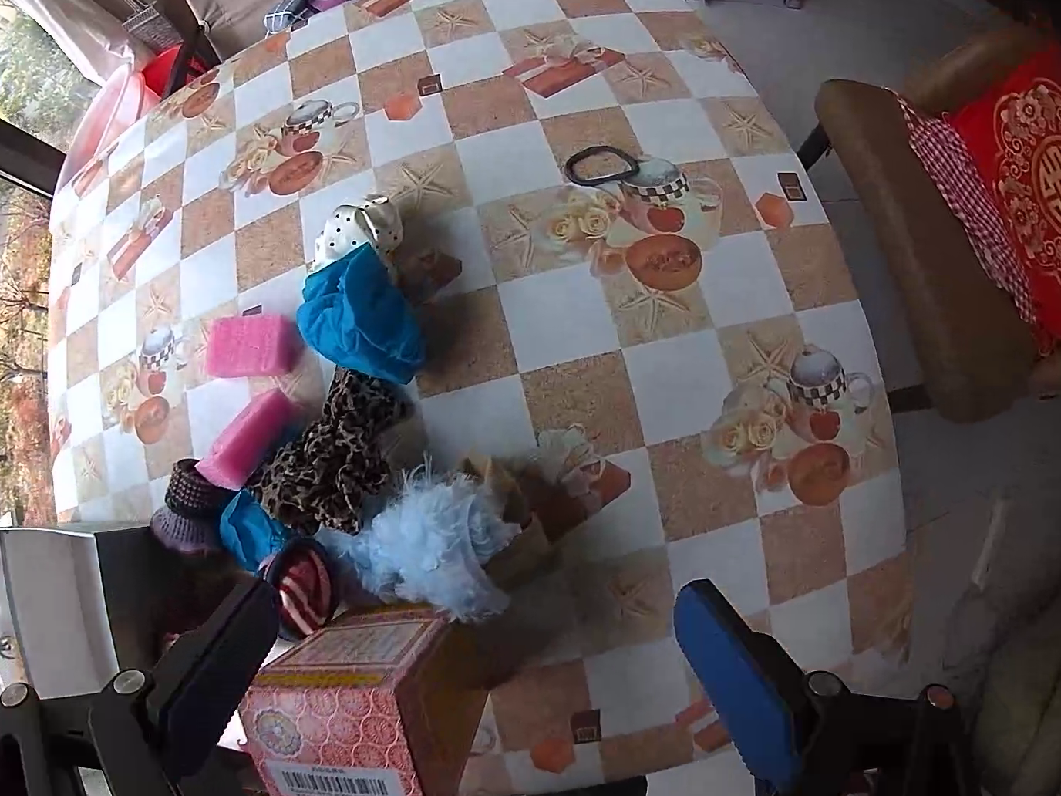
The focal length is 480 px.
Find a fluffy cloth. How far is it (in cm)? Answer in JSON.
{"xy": [428, 544], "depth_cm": 21.3}
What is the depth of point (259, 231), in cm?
33.4
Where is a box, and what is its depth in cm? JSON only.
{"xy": [359, 726], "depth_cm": 15.0}
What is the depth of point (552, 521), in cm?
28.8
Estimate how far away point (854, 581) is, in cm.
24.5
